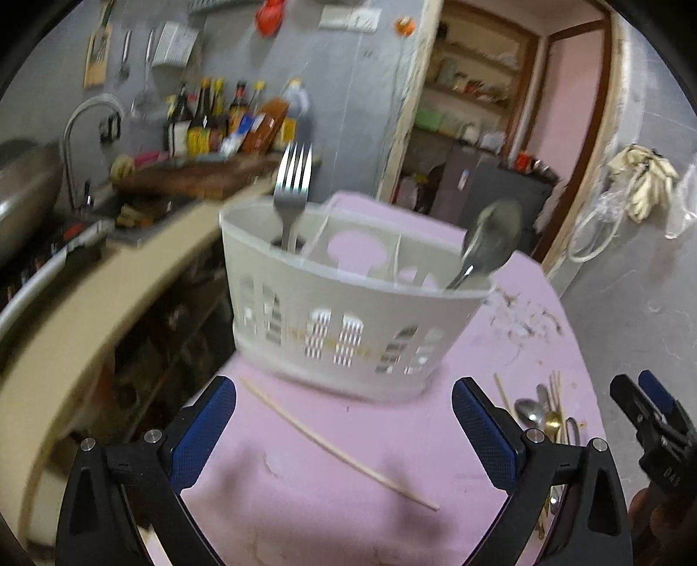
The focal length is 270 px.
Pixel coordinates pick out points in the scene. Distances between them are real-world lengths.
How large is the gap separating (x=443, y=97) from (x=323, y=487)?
226.4cm

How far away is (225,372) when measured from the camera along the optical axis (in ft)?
0.720

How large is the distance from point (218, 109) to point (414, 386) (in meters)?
0.901

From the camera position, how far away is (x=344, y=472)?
0.561 ft

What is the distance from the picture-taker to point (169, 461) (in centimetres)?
5.3

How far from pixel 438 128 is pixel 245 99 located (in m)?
1.451

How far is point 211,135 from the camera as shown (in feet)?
1.982

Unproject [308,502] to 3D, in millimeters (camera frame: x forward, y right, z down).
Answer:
(148, -25, 138)

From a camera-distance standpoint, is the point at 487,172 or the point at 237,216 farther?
the point at 487,172

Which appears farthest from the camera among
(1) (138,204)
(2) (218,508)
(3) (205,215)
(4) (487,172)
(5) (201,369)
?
(4) (487,172)

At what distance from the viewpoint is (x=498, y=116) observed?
4.758 feet

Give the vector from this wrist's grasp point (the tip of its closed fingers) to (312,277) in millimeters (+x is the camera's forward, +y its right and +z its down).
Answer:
(10, -17, -49)

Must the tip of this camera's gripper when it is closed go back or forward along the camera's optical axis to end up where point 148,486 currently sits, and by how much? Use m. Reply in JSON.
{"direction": "back", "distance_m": 0.090}

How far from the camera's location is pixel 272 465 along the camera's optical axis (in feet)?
0.541

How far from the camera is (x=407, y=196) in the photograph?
1.641 m

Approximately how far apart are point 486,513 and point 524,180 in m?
1.319

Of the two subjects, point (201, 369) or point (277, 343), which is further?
point (201, 369)

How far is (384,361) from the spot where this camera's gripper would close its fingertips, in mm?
59

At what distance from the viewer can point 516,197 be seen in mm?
1012

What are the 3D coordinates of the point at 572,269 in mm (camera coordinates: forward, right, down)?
(768, 900, -134)

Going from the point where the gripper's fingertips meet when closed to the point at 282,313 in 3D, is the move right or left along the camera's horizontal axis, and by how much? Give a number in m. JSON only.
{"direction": "left", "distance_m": 0.039}

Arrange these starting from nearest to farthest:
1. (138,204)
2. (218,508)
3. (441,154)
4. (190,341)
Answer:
(218,508), (138,204), (190,341), (441,154)

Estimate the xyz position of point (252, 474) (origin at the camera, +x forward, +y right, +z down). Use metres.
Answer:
(0.156, -0.065, 0.122)

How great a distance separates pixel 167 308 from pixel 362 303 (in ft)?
2.307

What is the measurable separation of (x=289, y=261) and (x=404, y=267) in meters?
0.099

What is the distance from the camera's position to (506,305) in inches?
14.42

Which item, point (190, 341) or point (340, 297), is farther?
point (190, 341)
